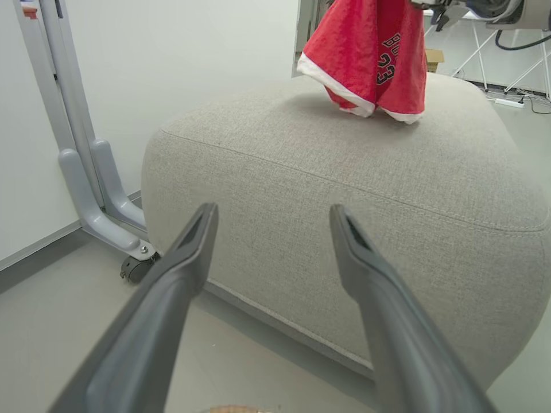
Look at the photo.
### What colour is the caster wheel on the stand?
The caster wheel is black.

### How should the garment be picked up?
Pinch a fold of the cloth gently and lift it slowly so it doesn't snag.

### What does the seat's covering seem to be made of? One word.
Fabric

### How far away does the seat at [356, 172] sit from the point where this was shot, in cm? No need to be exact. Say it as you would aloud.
Thirty-one centimetres.

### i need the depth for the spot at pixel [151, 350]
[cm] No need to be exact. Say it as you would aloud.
Six centimetres.

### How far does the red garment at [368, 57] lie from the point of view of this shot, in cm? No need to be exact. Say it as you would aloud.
Thirty-four centimetres.

